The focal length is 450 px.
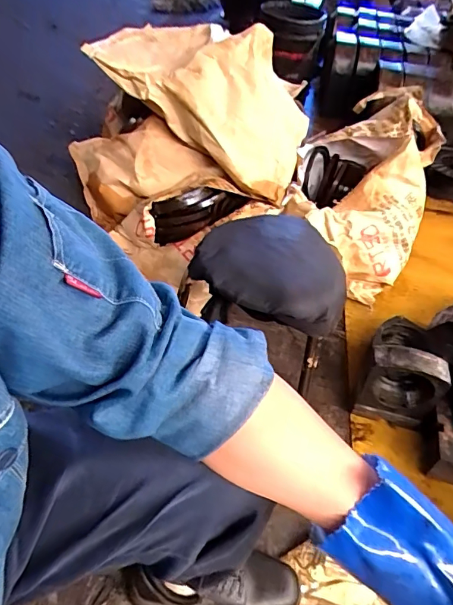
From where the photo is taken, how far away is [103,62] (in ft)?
3.737

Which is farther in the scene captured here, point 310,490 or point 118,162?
point 118,162

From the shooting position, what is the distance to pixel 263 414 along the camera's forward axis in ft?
1.119

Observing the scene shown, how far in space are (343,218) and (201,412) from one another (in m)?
0.964

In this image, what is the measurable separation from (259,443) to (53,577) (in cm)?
24.7

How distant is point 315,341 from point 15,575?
24.13 inches

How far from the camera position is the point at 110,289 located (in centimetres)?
28.9

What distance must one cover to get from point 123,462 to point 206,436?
0.330 ft

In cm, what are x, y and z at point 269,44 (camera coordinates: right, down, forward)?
(12.5, -74.8, 130.9)

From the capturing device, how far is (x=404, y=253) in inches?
48.56

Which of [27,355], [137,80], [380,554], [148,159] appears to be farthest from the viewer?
[148,159]

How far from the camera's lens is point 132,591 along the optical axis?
2.235ft

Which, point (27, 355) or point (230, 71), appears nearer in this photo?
point (27, 355)

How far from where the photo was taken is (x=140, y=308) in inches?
11.29

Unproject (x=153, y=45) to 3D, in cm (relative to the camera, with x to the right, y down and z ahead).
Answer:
(-20.4, -72.0, 126.6)

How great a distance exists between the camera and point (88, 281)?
27.1cm

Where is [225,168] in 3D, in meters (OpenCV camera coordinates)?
(-0.002, -0.366, 1.230)

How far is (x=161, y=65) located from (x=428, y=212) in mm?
1065

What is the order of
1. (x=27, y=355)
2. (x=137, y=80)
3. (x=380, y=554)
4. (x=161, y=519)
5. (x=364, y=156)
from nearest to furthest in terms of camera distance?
(x=27, y=355) → (x=380, y=554) → (x=161, y=519) → (x=137, y=80) → (x=364, y=156)

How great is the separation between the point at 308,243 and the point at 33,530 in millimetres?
703

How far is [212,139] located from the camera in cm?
118.3

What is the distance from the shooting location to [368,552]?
342mm

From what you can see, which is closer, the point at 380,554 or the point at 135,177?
the point at 380,554
